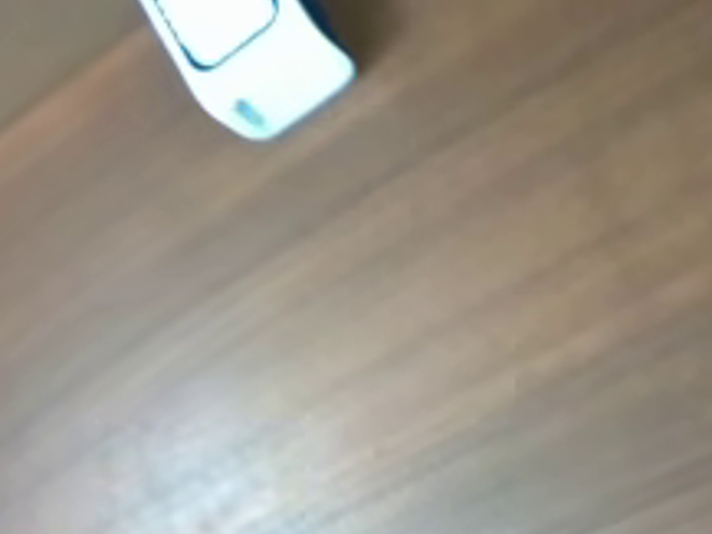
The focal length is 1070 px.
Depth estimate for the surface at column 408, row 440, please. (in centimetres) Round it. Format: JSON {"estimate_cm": 61}
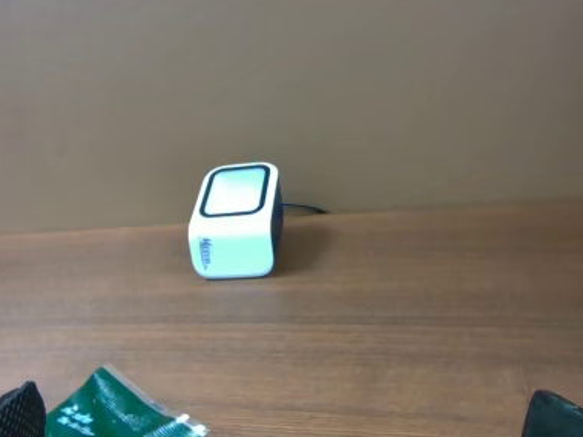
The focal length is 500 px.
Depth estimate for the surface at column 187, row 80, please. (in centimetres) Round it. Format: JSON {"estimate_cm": 61}
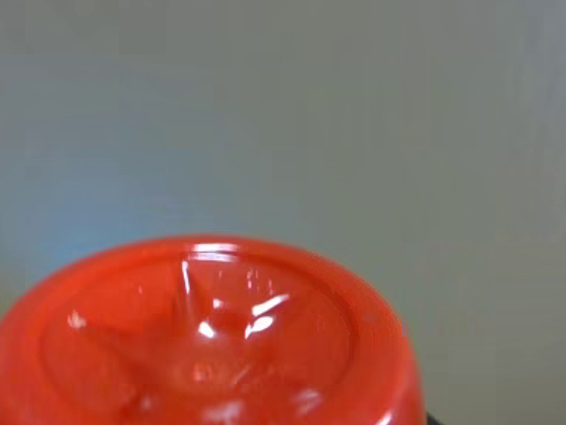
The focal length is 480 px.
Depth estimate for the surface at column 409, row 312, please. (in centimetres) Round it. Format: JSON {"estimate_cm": 28}
